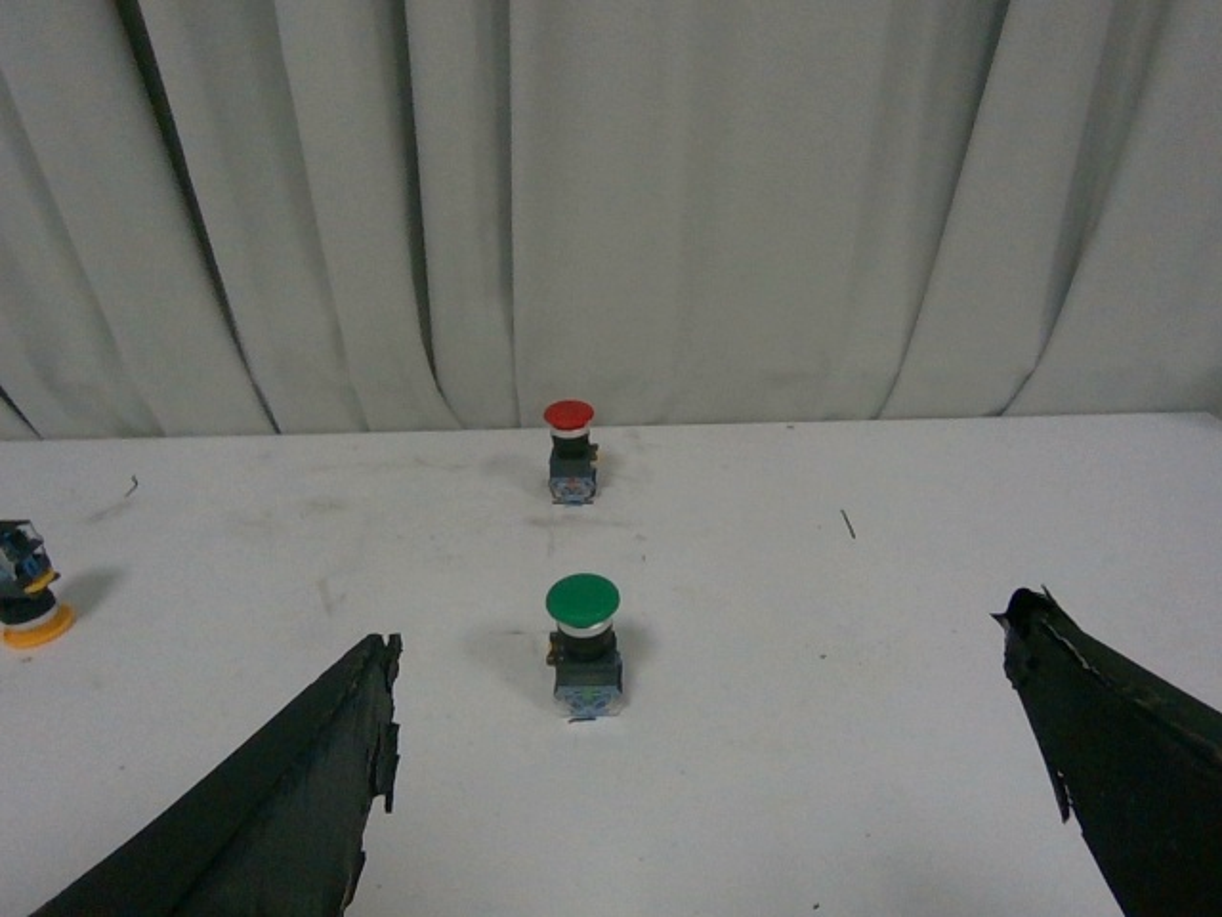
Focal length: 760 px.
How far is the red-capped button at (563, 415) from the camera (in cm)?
58.2
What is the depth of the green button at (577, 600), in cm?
39.1
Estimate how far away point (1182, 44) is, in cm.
50.1
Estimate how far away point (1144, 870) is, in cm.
7.9
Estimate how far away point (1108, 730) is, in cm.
8.3
